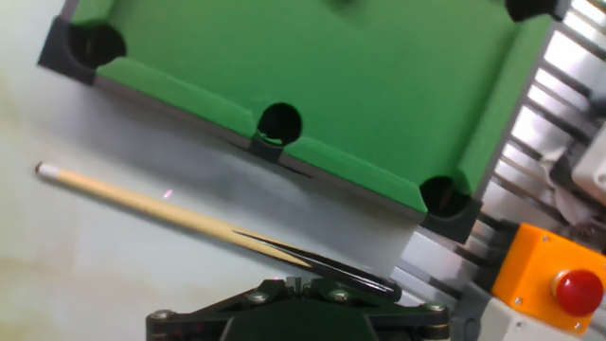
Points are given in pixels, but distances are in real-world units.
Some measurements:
Question: how far between point (59, 32) and point (426, 18)
Answer: 0.275 m

Question: Give me the depth of point (389, 260).
Answer: 0.417 m

Question: The slim wooden cue at (204, 225) — depth? (Use "absent" if it's out of view.)
Answer: 0.384 m

